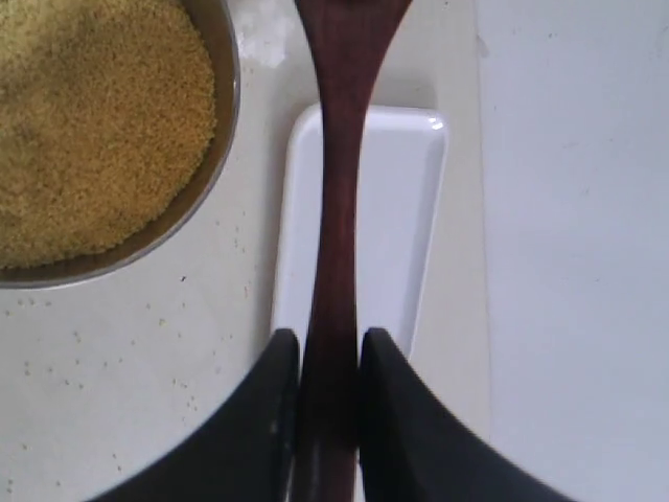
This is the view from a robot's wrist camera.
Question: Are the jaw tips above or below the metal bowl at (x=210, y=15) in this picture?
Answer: Below

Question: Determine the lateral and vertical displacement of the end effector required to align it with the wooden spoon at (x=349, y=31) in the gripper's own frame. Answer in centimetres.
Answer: Right by 0.4 cm; up by 7.3 cm

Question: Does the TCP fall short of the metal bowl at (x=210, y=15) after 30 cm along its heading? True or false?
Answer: False

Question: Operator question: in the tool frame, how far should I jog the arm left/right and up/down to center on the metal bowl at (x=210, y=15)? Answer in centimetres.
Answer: Left by 4.6 cm; up by 7.9 cm

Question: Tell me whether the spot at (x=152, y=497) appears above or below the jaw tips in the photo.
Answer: Below

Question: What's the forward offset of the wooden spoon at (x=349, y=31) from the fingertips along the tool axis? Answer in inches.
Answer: 0.5 in

